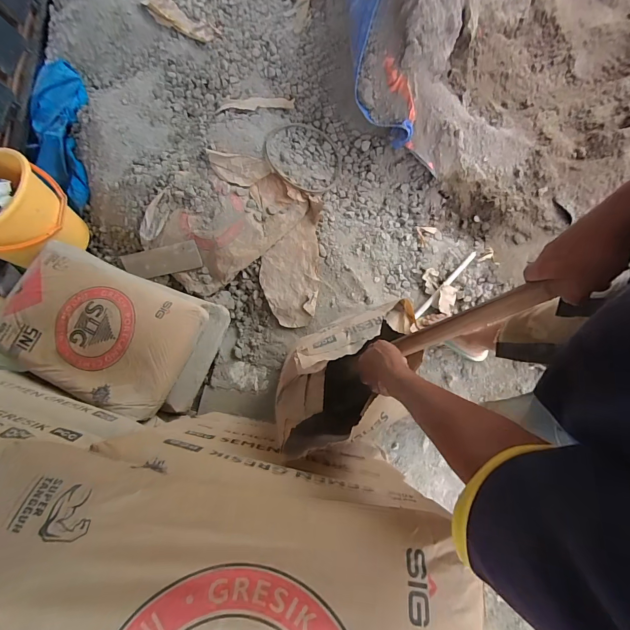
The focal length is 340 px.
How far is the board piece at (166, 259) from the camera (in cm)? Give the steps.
Edge pixels: (124, 269), (199, 253)
True span ≈ 28.5 cm
Span in pixels = √((199 − 124)² + (269 − 253)²) = 77 px
Depth = focal length × true span ÷ span in pixels = 340 × 28.5 ÷ 77 = 125.8 cm
